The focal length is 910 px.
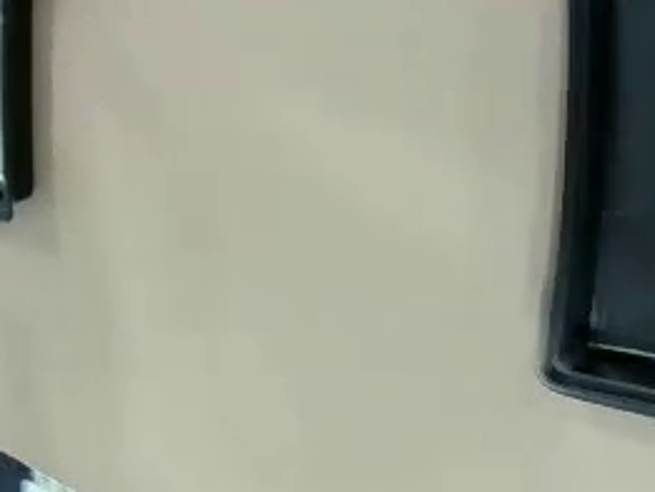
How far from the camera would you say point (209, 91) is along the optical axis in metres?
0.47

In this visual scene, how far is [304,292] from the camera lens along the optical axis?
0.46 metres

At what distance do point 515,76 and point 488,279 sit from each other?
90 millimetres

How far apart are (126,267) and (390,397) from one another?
19.1cm

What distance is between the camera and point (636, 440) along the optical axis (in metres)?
0.36

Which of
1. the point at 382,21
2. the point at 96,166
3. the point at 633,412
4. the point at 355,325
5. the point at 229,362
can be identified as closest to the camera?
the point at 633,412

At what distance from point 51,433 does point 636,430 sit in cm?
41.4

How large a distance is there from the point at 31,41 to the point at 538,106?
1.111 feet

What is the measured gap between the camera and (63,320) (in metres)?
0.58

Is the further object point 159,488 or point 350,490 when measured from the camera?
point 159,488

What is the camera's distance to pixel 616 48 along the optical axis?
1.122ft

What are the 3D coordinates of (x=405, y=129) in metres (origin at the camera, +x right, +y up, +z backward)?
(0.035, 0.053, -0.407)

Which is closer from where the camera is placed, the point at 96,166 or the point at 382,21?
the point at 382,21

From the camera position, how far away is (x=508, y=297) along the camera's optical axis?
15.34 inches

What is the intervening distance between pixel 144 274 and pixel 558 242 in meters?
0.27

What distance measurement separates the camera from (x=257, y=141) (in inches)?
18.03

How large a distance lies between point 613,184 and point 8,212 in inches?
14.70

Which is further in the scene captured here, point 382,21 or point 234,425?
point 234,425

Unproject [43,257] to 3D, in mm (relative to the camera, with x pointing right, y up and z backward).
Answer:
(-189, -5, -581)

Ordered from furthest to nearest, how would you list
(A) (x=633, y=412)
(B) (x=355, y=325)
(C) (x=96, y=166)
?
(C) (x=96, y=166) > (B) (x=355, y=325) > (A) (x=633, y=412)

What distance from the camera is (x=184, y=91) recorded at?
483mm

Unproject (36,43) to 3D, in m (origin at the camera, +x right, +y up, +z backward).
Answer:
(-0.185, 0.134, -0.550)

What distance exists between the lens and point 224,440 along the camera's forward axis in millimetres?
507
